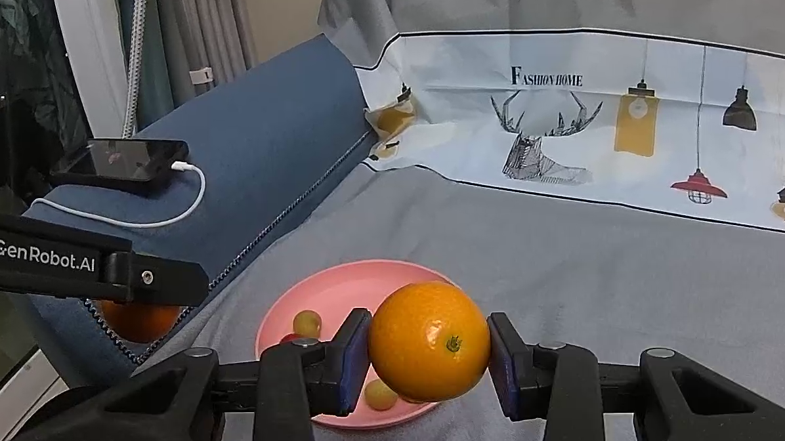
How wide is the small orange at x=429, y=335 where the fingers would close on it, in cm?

Roughly 3.2cm.

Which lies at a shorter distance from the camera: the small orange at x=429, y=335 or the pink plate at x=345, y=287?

The small orange sits closer.

